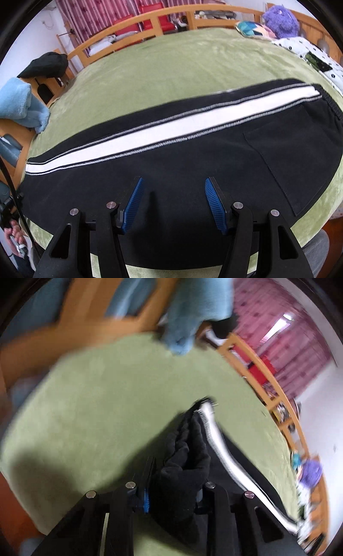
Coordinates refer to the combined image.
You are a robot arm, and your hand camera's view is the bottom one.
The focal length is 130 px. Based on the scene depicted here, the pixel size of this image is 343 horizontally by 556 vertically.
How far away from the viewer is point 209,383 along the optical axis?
43.7 centimetres

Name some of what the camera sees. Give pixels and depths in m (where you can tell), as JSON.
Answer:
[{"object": "pants", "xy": [186, 449]}, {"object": "bed cover", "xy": [107, 406], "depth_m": 0.165}]

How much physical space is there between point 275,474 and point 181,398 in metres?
0.546

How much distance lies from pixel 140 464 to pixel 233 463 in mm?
175

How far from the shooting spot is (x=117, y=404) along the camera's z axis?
0.176m

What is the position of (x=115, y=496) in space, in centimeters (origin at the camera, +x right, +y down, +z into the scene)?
(-3.2, 4.1, 6.5)

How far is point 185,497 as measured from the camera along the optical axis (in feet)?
0.257

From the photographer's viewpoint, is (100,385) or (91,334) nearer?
(100,385)

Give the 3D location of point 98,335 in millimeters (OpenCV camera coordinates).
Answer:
(-169, -214, 220)

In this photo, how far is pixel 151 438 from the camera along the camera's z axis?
18.1cm

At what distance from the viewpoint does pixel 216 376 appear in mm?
548

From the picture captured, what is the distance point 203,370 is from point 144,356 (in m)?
0.283

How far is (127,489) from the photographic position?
0.238 feet

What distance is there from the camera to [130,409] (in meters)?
0.188

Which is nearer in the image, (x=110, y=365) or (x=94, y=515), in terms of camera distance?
(x=94, y=515)

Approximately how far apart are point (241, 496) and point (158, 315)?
51.6 centimetres

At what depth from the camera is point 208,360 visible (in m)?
0.644

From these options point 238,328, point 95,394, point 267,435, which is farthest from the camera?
point 238,328
